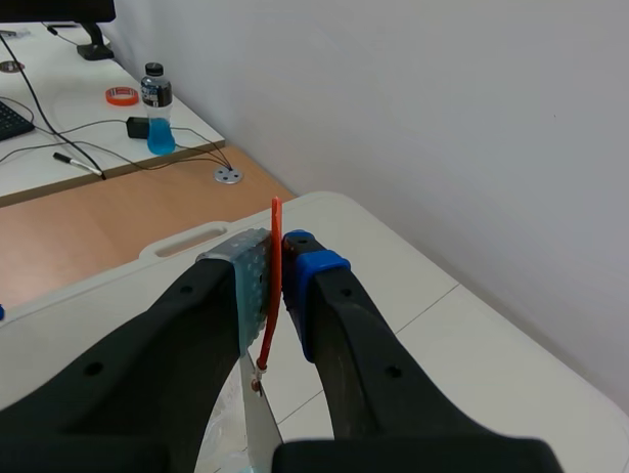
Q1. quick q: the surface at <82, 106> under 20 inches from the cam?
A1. No.

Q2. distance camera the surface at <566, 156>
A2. Approx. 21 inches.

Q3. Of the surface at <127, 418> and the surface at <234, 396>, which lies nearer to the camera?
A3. The surface at <127, 418>.

